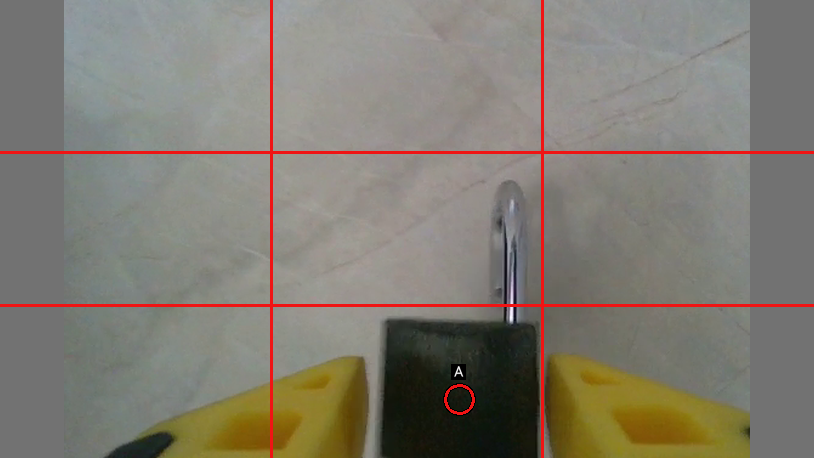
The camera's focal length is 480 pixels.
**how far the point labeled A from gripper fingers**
8 mm

